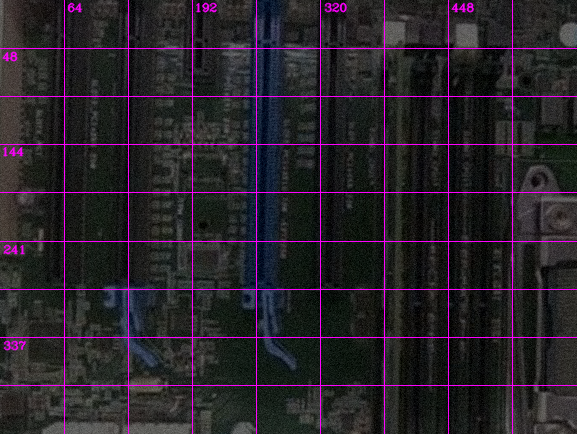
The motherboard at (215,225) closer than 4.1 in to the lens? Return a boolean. false
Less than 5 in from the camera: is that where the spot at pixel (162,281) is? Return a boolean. false
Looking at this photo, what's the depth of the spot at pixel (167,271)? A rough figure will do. 9 in
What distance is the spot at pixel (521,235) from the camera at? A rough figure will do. 8 in
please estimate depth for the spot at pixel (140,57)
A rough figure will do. 9 in
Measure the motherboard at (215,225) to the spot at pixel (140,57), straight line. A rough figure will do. 2 in
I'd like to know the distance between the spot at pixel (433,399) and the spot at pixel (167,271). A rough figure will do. 4 in
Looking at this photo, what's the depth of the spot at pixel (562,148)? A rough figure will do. 8 in
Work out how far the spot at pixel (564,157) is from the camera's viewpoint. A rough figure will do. 8 in
